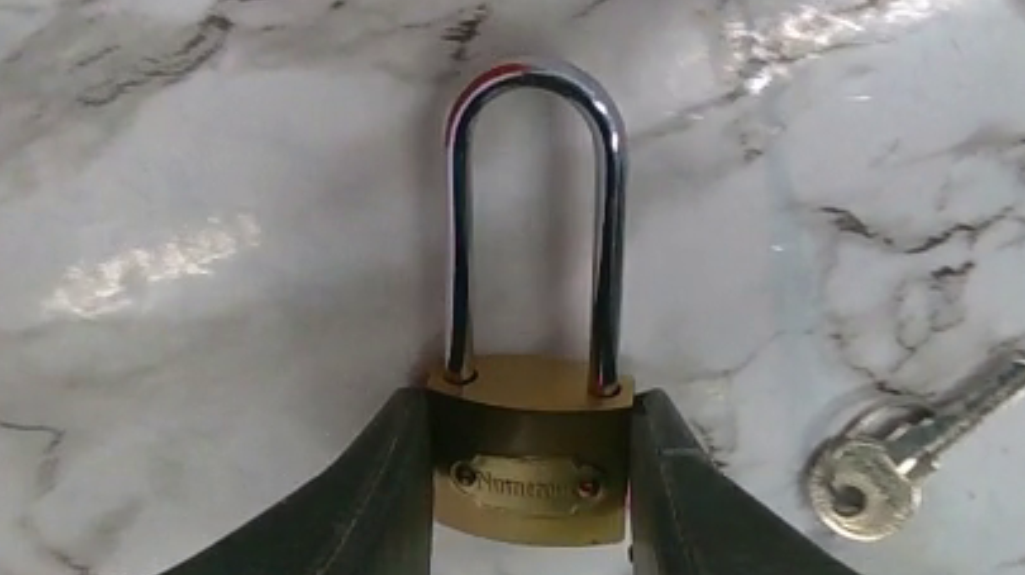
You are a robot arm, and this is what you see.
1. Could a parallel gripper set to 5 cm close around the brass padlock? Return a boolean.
true
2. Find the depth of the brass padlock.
14.0 cm
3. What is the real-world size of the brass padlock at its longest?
7.0 cm
